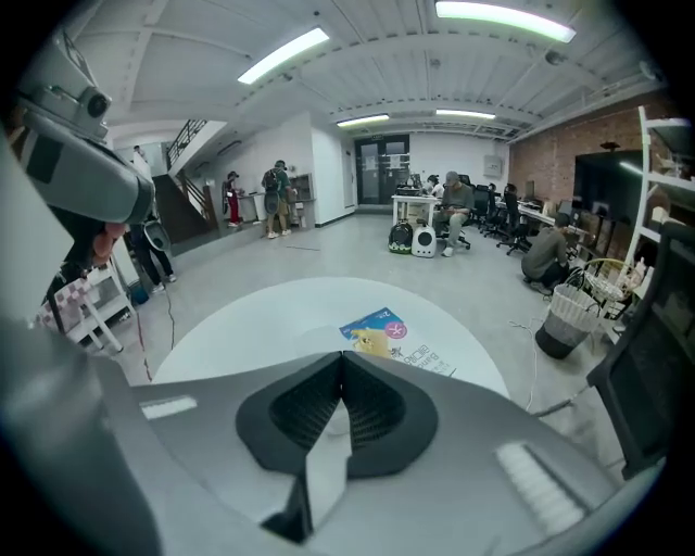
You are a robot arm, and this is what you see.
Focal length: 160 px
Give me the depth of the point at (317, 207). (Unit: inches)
140.4 inches
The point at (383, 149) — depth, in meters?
4.075 meters
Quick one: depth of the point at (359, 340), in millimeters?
216 millimeters
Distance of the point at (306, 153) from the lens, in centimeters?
306.7 centimeters
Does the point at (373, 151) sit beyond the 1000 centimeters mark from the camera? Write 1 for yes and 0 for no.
0
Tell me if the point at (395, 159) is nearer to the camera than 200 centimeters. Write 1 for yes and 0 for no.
0
